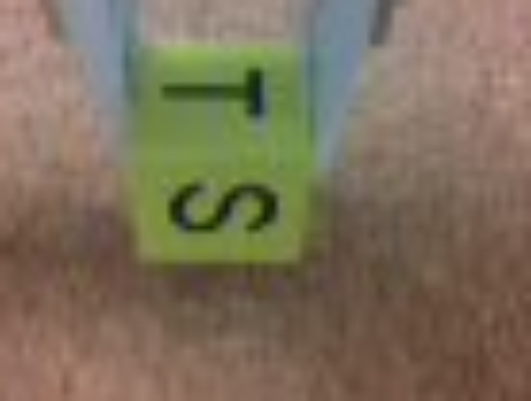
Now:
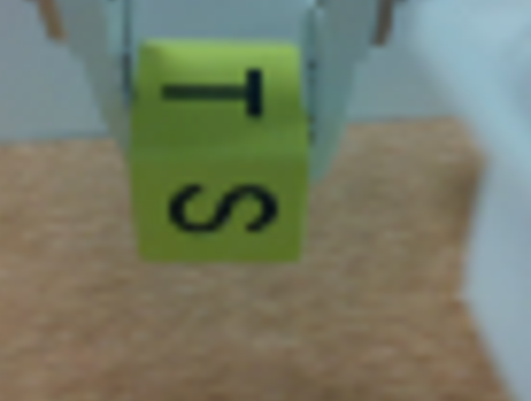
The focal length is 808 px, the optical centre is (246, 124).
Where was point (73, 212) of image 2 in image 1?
out of view
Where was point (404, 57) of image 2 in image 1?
out of view
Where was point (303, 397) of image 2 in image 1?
out of view
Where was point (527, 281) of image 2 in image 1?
out of view
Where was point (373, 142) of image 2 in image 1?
out of view
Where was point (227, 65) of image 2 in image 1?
moved
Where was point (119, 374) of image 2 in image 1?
out of view
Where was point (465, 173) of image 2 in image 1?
out of view
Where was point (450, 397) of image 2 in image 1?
out of view
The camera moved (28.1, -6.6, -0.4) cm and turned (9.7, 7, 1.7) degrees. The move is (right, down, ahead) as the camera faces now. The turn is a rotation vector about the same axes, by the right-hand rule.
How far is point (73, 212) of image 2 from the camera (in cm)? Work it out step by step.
Match in image 1: out of view, so can't triangulate
Estimated depth ~ 34.9 cm
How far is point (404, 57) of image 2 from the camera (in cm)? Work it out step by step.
Match in image 1: out of view, so can't triangulate
Estimated depth ~ 40.2 cm
